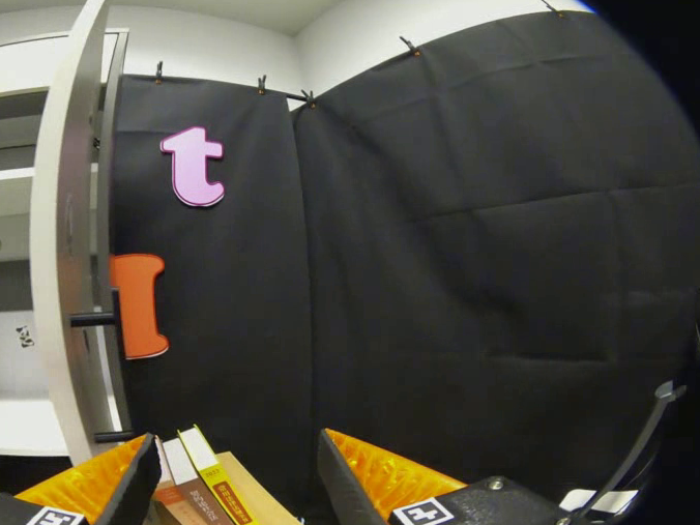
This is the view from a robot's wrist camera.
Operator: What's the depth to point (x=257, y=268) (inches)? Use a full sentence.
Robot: The distance from the camera to point (x=257, y=268) comes out to 43.4 inches.
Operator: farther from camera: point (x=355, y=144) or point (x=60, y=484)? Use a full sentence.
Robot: Of point (x=355, y=144) and point (x=60, y=484), the more distant from the viewpoint is point (x=355, y=144).
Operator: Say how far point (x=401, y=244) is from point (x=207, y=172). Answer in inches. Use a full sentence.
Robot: The Euclidean distance from point (x=401, y=244) to point (x=207, y=172) measures 26.3 inches.
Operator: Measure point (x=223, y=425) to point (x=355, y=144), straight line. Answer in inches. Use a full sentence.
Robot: Measured point to point, point (x=223, y=425) and point (x=355, y=144) are 47.5 inches apart.
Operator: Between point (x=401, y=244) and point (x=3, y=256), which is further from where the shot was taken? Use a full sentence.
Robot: Depth comparison of point (x=3, y=256) and point (x=401, y=244): the farther is point (x=401, y=244).
